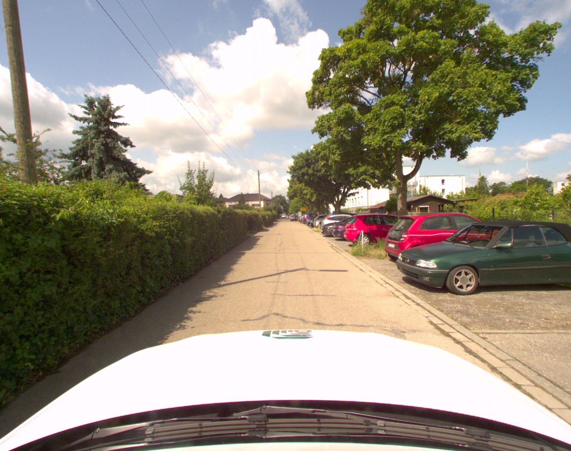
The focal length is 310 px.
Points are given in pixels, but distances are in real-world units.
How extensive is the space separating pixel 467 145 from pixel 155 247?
30.2ft

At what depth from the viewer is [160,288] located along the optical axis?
19.5 feet

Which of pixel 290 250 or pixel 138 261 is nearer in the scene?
pixel 138 261

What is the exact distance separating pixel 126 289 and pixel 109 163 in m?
27.1

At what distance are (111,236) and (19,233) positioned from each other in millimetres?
1492

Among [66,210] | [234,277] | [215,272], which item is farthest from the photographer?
[215,272]

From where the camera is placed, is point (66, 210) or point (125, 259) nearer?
point (66, 210)

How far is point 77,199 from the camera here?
3765 millimetres

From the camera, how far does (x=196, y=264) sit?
858cm

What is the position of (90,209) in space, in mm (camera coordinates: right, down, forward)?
(-2651, -216, 4108)

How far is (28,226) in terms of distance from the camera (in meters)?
3.04

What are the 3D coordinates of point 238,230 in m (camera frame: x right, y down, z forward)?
(-2.50, 0.25, 16.21)

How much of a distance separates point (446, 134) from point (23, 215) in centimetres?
884

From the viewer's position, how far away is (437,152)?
1223 centimetres

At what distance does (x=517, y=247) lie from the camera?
19.3 ft

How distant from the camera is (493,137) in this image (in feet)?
25.8

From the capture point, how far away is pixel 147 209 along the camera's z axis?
16.3 ft

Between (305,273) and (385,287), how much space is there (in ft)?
7.24

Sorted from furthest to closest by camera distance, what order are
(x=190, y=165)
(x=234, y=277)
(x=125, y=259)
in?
1. (x=190, y=165)
2. (x=234, y=277)
3. (x=125, y=259)

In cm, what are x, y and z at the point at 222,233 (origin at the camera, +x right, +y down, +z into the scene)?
(-256, 30, 1238)

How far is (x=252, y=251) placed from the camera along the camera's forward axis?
1282 cm

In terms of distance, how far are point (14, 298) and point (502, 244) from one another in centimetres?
726

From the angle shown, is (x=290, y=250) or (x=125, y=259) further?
(x=290, y=250)
